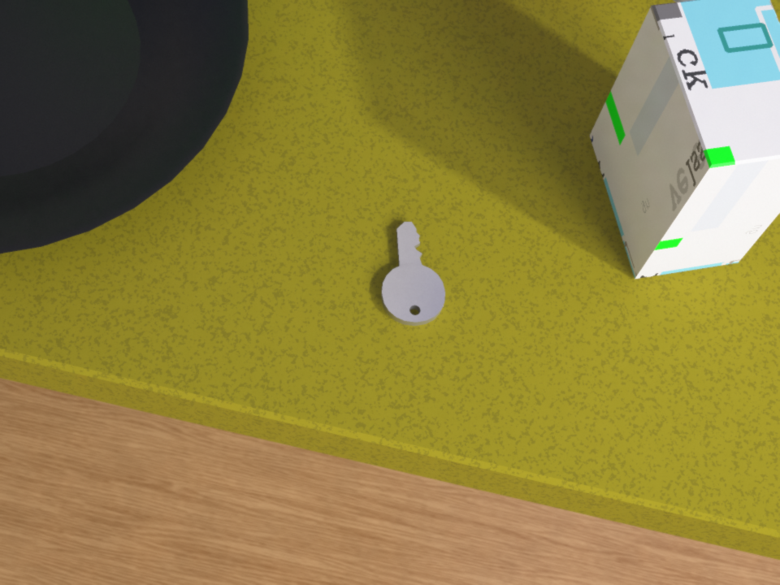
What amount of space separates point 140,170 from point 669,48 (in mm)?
191

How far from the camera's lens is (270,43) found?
1.638 feet

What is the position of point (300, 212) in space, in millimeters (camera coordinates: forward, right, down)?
(469, -34, -30)

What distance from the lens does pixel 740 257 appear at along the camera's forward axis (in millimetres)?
474

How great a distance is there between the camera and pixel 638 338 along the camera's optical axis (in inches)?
18.20

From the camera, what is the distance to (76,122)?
0.47 metres

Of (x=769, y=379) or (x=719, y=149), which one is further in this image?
(x=769, y=379)

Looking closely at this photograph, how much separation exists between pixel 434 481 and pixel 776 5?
0.95 m

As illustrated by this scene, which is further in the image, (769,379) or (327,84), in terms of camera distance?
(327,84)

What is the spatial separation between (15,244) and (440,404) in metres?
0.16

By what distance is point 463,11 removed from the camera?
1.692 ft

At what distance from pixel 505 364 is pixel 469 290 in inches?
1.25

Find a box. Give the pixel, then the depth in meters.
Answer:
(694,135), 0.402 meters

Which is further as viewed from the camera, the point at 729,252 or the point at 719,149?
the point at 729,252

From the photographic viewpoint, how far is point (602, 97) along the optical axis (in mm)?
505

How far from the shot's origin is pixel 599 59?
51.3 cm

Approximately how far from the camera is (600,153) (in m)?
0.49

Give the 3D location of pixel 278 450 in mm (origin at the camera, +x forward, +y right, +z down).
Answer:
(1409, -128, 181)
